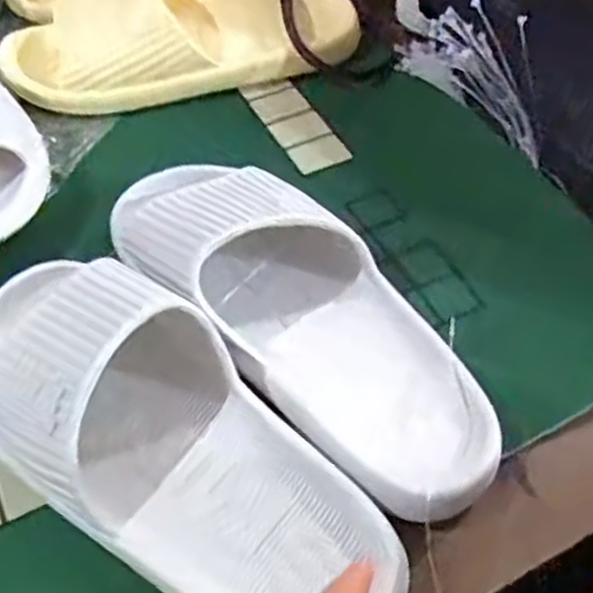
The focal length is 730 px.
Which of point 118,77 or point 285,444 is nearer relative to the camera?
point 285,444

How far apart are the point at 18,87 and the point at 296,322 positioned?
29.1 cm

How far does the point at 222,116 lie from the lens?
535 mm

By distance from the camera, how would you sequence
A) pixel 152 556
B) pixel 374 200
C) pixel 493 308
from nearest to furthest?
1. pixel 152 556
2. pixel 493 308
3. pixel 374 200

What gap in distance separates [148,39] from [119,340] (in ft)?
0.871

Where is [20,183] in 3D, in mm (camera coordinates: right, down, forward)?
(-167, -68, 465)

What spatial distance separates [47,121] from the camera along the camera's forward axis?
53.1 centimetres

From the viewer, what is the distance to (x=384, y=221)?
0.461 m

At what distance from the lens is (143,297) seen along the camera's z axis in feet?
1.137

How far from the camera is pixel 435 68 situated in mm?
530

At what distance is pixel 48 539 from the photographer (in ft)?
1.127

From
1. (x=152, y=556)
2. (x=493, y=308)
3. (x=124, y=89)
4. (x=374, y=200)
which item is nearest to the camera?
(x=152, y=556)

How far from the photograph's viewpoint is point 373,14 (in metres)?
0.629

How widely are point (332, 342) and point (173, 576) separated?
14.3 centimetres

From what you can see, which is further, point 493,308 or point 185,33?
point 185,33

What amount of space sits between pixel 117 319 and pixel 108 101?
246mm

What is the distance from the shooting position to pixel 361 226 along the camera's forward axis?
461 millimetres

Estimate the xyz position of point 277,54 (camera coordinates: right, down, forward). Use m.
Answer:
(-0.013, -0.177, 0.551)

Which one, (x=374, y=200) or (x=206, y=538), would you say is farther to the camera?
(x=374, y=200)

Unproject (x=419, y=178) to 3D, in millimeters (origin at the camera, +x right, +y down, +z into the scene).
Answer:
(80, -76, 477)

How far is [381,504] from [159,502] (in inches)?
4.02

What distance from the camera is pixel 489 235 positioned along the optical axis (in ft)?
1.432

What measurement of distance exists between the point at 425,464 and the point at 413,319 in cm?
8.3
